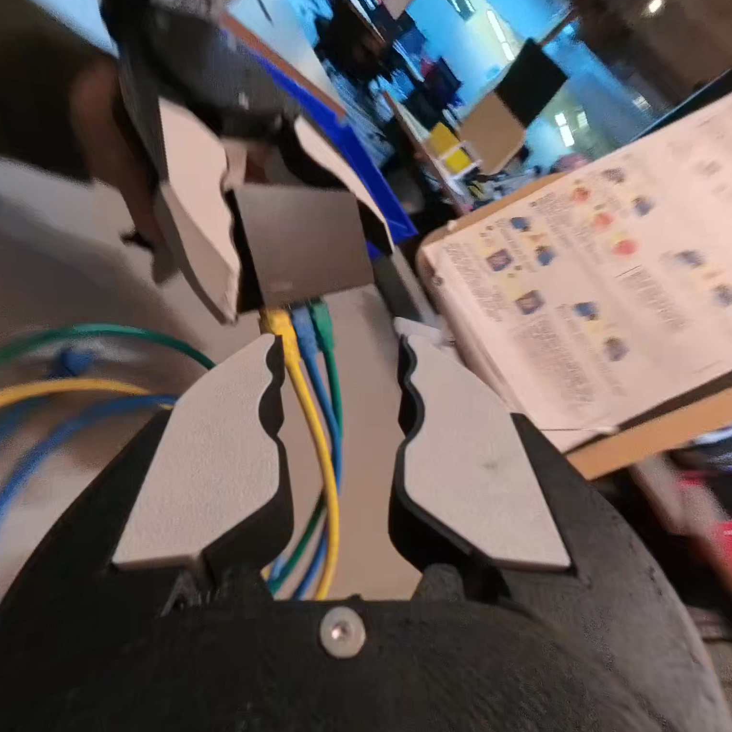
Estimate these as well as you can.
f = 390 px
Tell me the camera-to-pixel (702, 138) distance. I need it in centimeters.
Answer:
49.7 centimeters
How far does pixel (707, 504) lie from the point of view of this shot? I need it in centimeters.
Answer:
175.9 centimeters
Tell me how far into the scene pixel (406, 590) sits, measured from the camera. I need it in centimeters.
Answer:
32.6 centimeters
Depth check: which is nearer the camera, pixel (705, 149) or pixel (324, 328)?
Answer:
pixel (324, 328)
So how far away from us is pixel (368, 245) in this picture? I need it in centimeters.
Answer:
51.7 centimeters
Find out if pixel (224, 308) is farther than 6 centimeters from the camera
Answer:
yes
